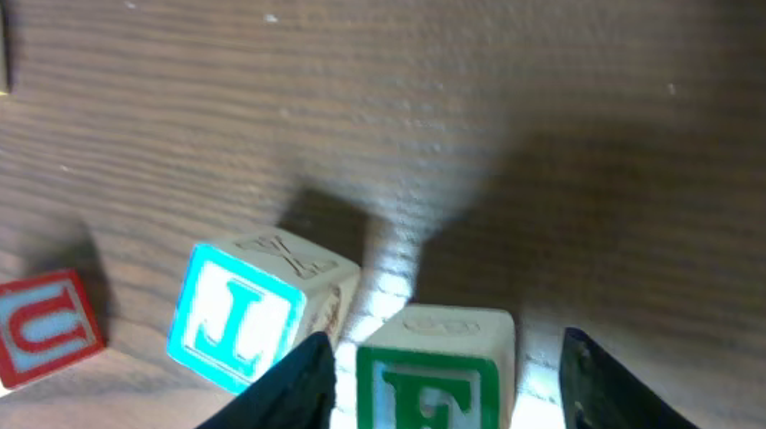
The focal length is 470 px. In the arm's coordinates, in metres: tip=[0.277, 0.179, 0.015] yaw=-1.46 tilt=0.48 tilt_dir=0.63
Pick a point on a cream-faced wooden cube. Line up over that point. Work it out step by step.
Cream-faced wooden cube: at (268, 289)
Spot straight below the gripper: (437, 372)
Offset right in the picture ≈ -0.037 m
Offset up in the picture ≈ 0.015 m
Picture right, in the arm's axes = (cos(yaw), sin(yaw)) = (cos(-1.46), sin(-1.46)) = (0.111, -0.994)
Picture up, in the arm's axes = (-sin(yaw), cos(yaw)) = (0.994, 0.111)
Move = offset right × picture right + offset up × picture up = -0.037 × (0.111, -0.994) + 0.015 × (0.994, 0.111) = (0.011, 0.038) m
New position = tip + move = (0.277, 0.179) + (0.011, 0.038) = (0.288, 0.217) m
Distance to move = √(0.011² + 0.038²) = 0.040 m
Lined up already (within 0.02 m)? 0.040 ≥ 0.02, so no
